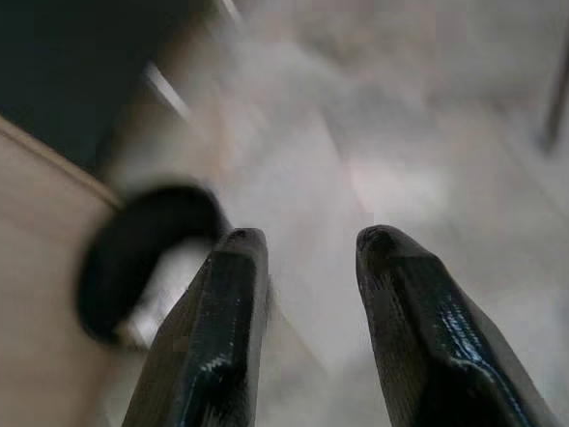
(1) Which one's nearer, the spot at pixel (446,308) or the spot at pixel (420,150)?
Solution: The spot at pixel (446,308).
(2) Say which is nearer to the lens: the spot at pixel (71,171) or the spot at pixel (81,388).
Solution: The spot at pixel (71,171).
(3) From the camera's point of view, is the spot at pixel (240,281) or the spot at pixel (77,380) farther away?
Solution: The spot at pixel (77,380).
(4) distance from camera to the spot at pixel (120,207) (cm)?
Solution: 79 centimeters.
